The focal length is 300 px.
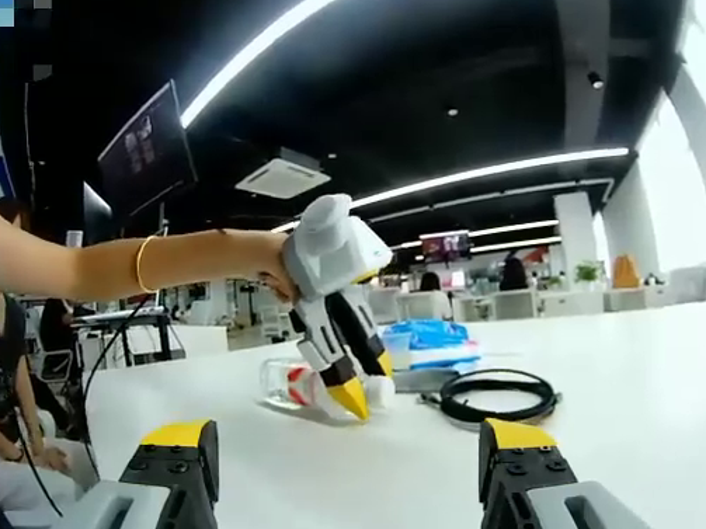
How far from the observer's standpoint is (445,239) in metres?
3.665

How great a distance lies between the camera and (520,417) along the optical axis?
201mm

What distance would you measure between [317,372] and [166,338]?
84.8 cm

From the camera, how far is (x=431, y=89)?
2517 millimetres

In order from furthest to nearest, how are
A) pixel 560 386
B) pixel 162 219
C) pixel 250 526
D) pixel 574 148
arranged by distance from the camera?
pixel 574 148 > pixel 162 219 > pixel 560 386 > pixel 250 526

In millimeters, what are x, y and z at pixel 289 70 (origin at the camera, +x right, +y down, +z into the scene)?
(-533, -1724, 2190)

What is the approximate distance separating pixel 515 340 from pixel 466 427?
48.2 centimetres

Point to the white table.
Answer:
(653, 414)

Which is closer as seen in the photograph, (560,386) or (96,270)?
(96,270)

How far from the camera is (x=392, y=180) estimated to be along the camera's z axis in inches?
178.34

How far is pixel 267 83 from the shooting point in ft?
7.543

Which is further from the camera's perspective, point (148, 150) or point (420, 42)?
point (420, 42)

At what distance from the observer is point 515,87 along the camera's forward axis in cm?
230.6

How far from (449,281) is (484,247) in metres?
2.272

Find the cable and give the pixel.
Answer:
(501, 397)

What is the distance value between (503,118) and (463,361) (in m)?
3.489

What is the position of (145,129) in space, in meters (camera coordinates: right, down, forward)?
(-0.687, -0.476, 0.750)

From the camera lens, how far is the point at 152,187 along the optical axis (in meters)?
0.830

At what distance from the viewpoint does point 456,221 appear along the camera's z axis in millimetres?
5516
